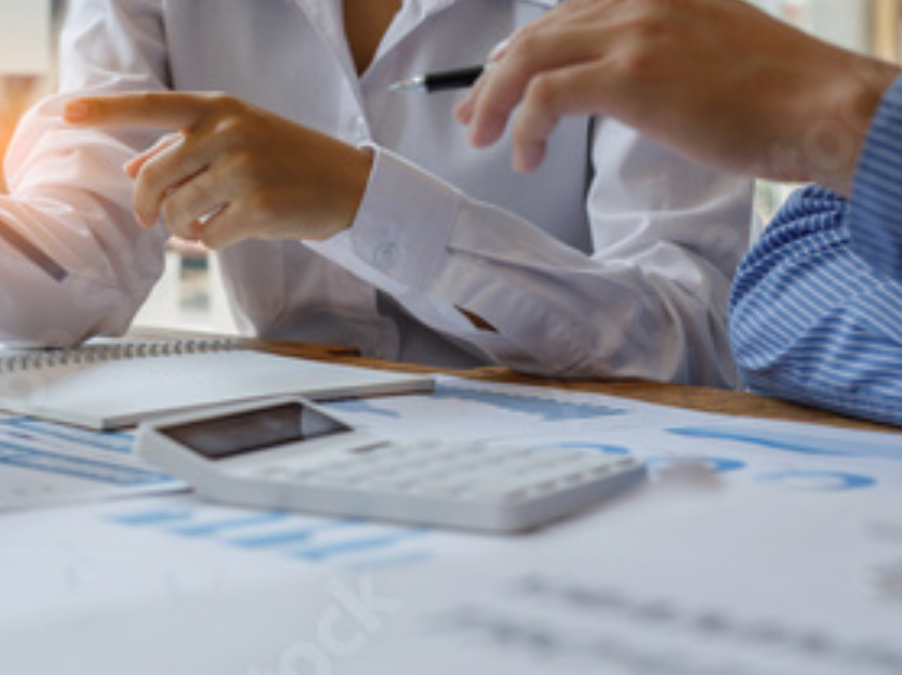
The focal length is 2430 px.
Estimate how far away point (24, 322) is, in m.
1.15
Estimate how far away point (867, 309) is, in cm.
94.8
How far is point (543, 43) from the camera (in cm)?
87.7
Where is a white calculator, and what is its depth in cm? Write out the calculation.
Position in the image: (377, 472)
Edges: (137, 446), (644, 478)
Size in the image = √((644 − 137)² + (478 − 446)²) = 508 px
True size ≈ 16.2 cm
Depth = focal length × true size ÷ size in the image = 2430 × 16.2 ÷ 508 = 77.5 cm
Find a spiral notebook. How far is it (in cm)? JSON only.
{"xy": [141, 378], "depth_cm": 100.9}
